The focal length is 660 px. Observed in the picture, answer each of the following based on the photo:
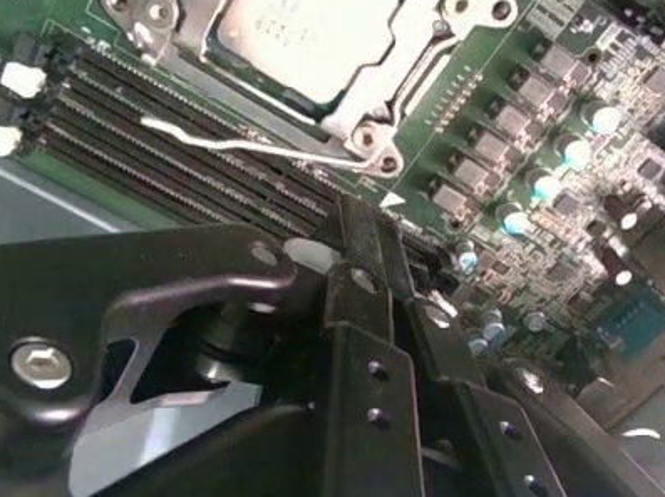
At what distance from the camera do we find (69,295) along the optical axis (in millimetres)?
80

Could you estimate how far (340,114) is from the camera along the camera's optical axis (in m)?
0.203

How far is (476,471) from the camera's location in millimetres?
86

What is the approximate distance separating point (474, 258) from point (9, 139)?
152 millimetres

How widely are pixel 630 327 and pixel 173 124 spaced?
0.176m

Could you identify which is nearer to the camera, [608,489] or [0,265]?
[0,265]

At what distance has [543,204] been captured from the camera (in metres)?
0.225

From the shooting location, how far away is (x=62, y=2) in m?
0.191

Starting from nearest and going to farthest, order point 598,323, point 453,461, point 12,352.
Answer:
point 12,352, point 453,461, point 598,323

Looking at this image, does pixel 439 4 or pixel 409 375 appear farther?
pixel 439 4

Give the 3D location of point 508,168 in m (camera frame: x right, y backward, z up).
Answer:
(0.057, -0.218, 0.026)

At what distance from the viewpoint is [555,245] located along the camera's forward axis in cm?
23.3

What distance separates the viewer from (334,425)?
0.254 feet

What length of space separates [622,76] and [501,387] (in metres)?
0.132

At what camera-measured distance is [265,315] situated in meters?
0.108

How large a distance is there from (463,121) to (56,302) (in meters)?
0.159

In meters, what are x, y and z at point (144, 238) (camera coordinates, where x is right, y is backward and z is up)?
(-0.028, -0.098, 0.001)

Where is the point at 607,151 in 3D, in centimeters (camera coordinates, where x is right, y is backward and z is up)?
(8.9, -21.7, 3.1)

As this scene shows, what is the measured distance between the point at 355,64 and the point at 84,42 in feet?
0.265

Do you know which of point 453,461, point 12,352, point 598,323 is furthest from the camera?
point 598,323

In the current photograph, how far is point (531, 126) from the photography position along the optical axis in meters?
0.211

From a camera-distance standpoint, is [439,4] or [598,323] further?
[598,323]

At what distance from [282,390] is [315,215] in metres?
0.124
